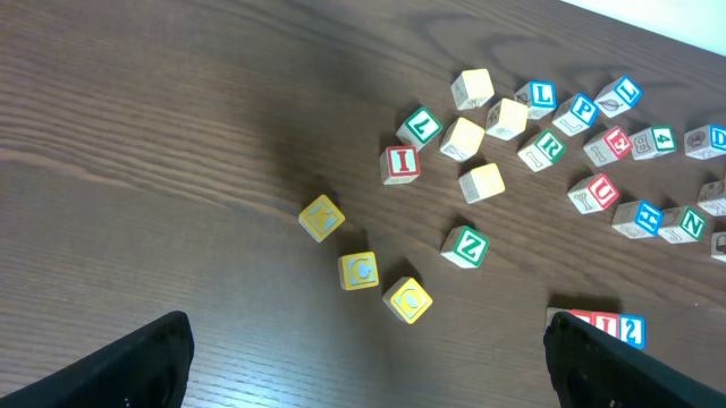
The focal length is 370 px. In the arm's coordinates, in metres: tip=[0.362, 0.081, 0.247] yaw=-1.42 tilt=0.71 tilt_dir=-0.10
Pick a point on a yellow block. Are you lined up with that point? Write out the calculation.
Yellow block: pixel (356, 265)
Spot straight below the gripper: (307, 300)
Error right in the picture ≈ 0.040 m
Error up in the picture ≈ 0.031 m
Picture right, in the arm's axes = (cos(yaw), sin(yaw)) = (cos(-1.42), sin(-1.42)) = (0.150, -0.989)
Picture up, in the arm's axes = (-sin(yaw), cos(yaw)) = (0.989, 0.150)
Move = error right × picture right + error up × picture up = 0.040 × (0.150, -0.989) + 0.031 × (0.989, 0.150) = (0.037, -0.035) m
New position = tip + move = (0.362, 0.081) + (0.037, -0.035) = (0.399, 0.046) m
Length of the move = √(0.037² + (-0.035)²) = 0.051 m
Lined up (within 0.02 m)? 0.051 ≥ 0.02, so no
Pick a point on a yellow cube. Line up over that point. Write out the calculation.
Yellow cube: pixel (321, 219)
Spot straight below the gripper: (307, 300)
Error right in the picture ≈ 0.008 m
Error up in the picture ≈ 0.071 m
Picture right, in the arm's axes = (cos(yaw), sin(yaw)) = (cos(-1.42), sin(-1.42)) = (0.150, -0.989)
Picture up, in the arm's axes = (-sin(yaw), cos(yaw)) = (0.989, 0.150)
Move = error right × picture right + error up × picture up = 0.008 × (0.150, -0.989) + 0.071 × (0.989, 0.150) = (0.071, 0.003) m
New position = tip + move = (0.362, 0.081) + (0.071, 0.003) = (0.433, 0.084) m
Length of the move = √(0.071² + 0.003²) = 0.071 m
Lined up before moving (within 0.02 m)? 0.071 ≥ 0.02, so no
